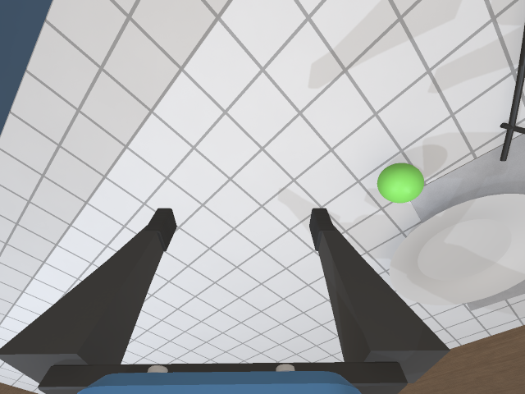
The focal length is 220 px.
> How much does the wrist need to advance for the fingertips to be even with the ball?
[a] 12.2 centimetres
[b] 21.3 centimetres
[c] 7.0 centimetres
c
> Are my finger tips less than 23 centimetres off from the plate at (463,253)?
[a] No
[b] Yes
a
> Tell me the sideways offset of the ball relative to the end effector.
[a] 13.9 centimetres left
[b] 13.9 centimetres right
b
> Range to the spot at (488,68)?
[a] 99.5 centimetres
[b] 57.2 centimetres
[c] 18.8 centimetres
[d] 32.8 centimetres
c
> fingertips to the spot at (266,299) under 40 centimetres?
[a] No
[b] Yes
b
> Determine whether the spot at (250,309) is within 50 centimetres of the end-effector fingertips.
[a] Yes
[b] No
a
